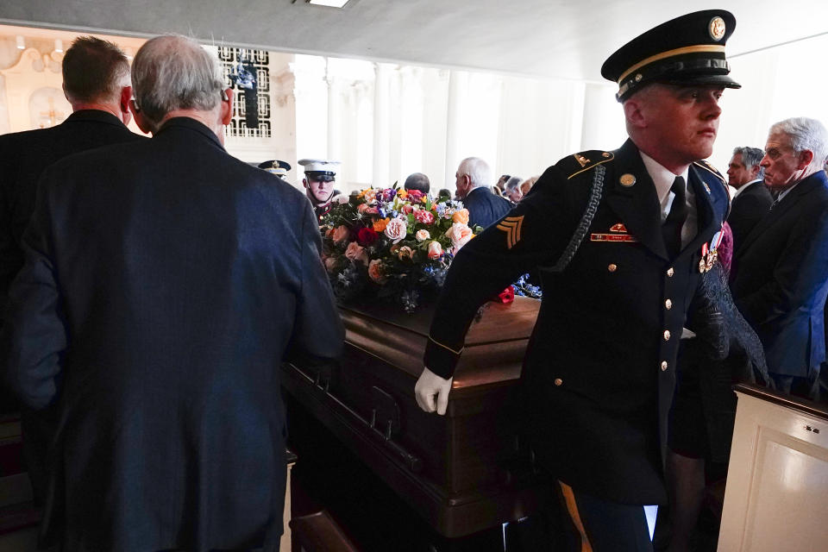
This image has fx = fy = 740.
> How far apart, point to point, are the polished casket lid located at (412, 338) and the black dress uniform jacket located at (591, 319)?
I'd say 0.59 m.
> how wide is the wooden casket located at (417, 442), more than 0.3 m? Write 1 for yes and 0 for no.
1
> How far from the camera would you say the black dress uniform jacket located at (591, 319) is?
Approximately 1.93 m.
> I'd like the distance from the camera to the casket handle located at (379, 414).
2.43 m from the camera.
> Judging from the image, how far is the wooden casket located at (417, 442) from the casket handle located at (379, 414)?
It's about 0.21 m.
